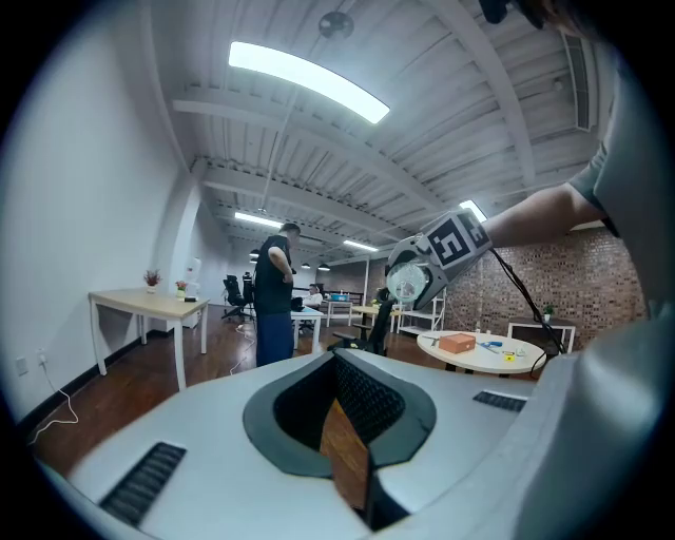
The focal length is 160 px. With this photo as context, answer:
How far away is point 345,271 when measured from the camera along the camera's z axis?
5.179 m

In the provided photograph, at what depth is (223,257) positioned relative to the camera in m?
4.899

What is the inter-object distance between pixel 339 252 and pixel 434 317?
326.4 cm

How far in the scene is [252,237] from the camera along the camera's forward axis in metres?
5.028

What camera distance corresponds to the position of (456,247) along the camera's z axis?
0.551 feet

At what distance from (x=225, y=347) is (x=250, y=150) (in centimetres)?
291.7

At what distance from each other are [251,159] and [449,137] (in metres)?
2.829

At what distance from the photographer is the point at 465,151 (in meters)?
1.448

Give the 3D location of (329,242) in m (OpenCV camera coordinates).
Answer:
(-0.206, -0.767, 4.851)

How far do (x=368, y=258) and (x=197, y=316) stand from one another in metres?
4.644

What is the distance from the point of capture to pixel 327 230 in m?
4.801

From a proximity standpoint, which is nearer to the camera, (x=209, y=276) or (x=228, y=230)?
(x=209, y=276)

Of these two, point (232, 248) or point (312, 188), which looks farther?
point (232, 248)

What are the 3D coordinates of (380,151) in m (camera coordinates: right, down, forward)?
(0.594, -1.567, 1.839)

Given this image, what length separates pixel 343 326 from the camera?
406.1 cm

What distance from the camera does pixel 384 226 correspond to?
396.4 centimetres

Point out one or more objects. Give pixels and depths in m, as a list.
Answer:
- cup (408, 282): 0.285 m

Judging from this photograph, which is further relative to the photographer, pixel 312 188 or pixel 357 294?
pixel 357 294
